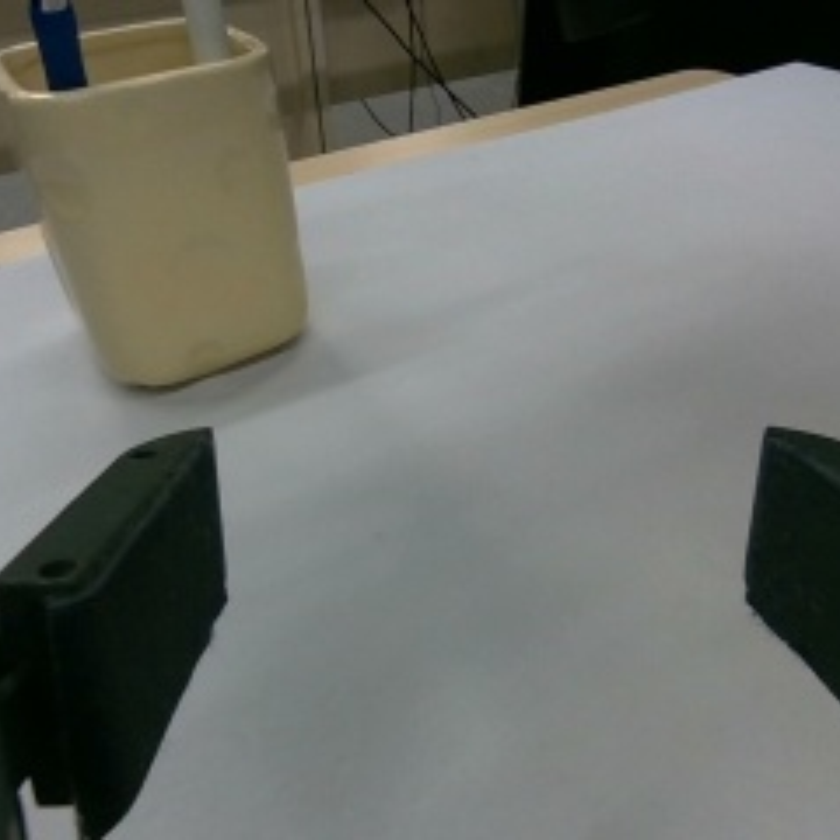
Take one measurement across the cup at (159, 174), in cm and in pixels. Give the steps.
True size ≈ 8.1 cm
Opposite edges: (44, 216), (281, 130)
Apparent size = √((281 − 44)² + (216 − 130)²) = 252 px
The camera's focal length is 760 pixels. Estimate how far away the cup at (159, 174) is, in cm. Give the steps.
Distance = focal length × true size ÷ apparent size = 760 × 8.1 ÷ 252 = 24.4 cm
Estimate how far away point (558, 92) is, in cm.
148.1
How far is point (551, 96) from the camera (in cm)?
149.1
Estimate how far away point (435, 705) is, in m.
0.183
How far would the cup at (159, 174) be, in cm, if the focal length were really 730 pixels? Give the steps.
Distance = focal length × true size ÷ apparent size = 730 × 8.1 ÷ 252 = 23.5 cm
